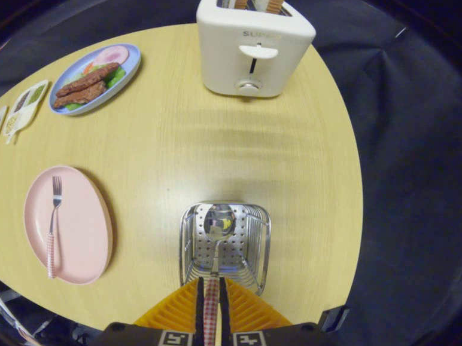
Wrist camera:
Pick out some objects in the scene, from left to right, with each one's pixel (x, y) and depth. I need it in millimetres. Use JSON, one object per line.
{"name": "pink plate", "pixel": [82, 226], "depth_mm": 243}
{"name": "metal wire basket", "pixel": [243, 257], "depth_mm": 244}

